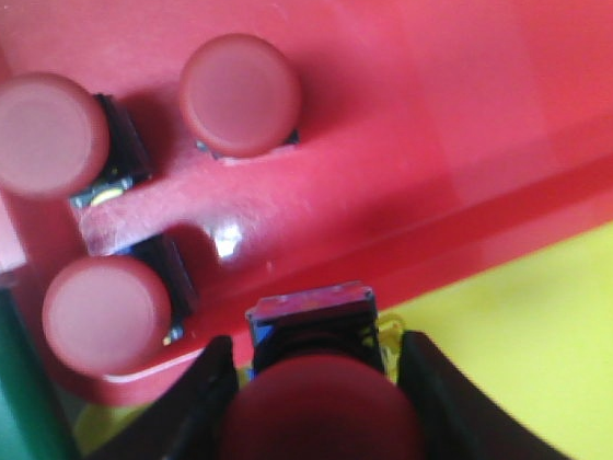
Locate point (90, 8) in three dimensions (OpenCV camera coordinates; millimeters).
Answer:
(-95, -98, 241)

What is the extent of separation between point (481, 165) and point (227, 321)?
139 mm

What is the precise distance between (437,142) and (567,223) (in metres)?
0.068

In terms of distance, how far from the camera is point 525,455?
0.230ft

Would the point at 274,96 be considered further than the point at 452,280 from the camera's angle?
No

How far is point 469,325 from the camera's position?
26.3cm

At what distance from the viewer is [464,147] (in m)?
0.256

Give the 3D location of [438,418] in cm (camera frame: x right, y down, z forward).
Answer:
(2.1, 3.0, 8.5)

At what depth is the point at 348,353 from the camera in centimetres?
10.3

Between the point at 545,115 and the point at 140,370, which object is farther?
the point at 545,115

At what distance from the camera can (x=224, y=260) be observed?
25.0cm

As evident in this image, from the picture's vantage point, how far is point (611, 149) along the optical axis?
260 mm

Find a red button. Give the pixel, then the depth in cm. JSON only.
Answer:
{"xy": [320, 434], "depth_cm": 8.5}

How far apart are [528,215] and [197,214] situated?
0.483 feet

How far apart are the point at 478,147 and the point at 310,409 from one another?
200 millimetres

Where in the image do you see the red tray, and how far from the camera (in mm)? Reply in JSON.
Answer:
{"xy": [462, 122], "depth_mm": 255}

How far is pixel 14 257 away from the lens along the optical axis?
21.4 cm

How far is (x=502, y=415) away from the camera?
0.081 metres

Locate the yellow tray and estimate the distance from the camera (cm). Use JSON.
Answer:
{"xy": [539, 384], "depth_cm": 26.7}
